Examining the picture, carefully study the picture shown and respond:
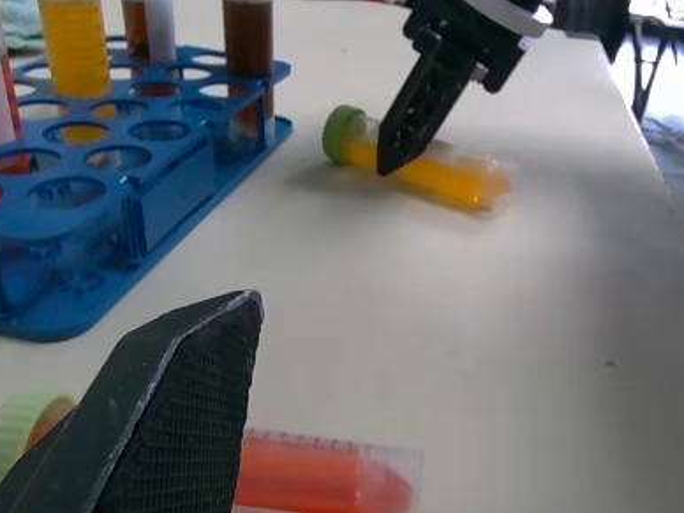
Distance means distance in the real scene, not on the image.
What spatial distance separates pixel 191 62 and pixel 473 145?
7.23 inches

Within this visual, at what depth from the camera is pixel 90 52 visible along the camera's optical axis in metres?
0.365

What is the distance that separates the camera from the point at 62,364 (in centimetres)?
26.2

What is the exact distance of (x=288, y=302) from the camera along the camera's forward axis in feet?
0.974

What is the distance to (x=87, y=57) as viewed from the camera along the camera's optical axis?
14.37 inches

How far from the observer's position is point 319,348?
0.271 m

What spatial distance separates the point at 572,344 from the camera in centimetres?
27.5

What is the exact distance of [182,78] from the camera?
1.330 ft

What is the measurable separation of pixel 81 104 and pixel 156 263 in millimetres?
102

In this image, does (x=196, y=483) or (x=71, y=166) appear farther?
(x=71, y=166)

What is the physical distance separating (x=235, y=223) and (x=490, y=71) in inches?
6.16

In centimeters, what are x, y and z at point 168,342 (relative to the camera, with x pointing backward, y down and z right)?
(-7.8, 0.9, -1.8)

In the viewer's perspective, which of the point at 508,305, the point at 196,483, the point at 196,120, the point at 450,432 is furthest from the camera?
the point at 196,120

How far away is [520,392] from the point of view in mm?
249

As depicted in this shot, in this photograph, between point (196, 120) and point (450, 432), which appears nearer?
point (450, 432)

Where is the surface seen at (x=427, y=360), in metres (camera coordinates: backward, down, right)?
(-0.265, 0.040, 0.033)

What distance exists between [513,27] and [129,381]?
0.322m

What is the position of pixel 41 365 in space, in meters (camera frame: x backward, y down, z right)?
(-0.261, 0.039, -0.106)

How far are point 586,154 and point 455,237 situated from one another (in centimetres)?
16.2

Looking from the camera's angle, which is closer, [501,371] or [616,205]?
[501,371]

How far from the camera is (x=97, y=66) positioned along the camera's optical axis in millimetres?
371

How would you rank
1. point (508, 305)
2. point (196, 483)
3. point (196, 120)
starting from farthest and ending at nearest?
point (196, 120), point (508, 305), point (196, 483)

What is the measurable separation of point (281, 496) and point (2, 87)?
0.722 ft
